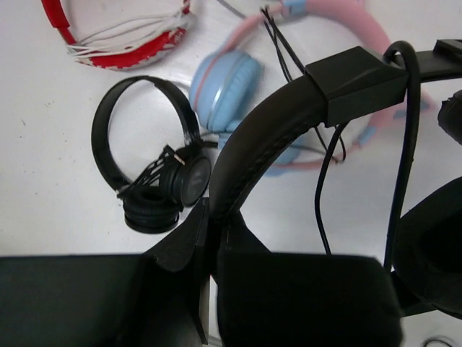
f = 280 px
With the headphones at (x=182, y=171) as the fixed target, is the padded ear cup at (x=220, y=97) moved down or up in the image? Return JSON.
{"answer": "down"}

In this gripper camera view, is the padded ear cup narrow enough to fit between fingers that open to 1.5 inches? Return JSON.
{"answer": false}

